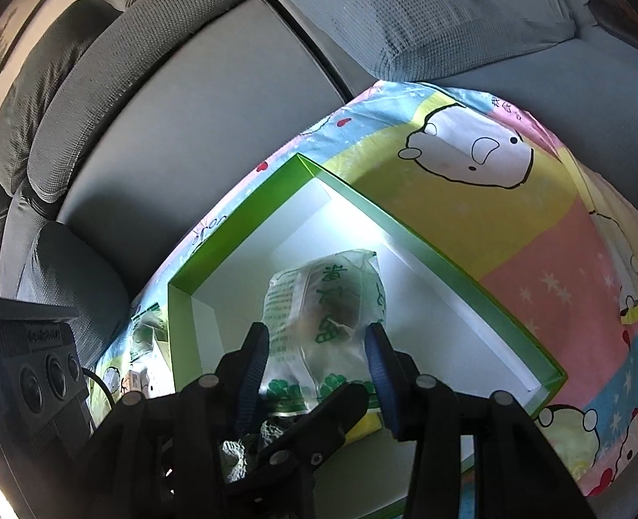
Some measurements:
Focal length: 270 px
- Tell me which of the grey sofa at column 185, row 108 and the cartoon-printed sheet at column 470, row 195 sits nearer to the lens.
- The cartoon-printed sheet
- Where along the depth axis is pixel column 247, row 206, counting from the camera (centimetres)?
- 26.1 centimetres
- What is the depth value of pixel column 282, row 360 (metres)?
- 0.126 metres
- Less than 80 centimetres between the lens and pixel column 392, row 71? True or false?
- True
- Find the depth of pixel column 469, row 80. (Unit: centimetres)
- 30.7 centimetres
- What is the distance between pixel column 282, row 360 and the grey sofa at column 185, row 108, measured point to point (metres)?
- 0.553 metres
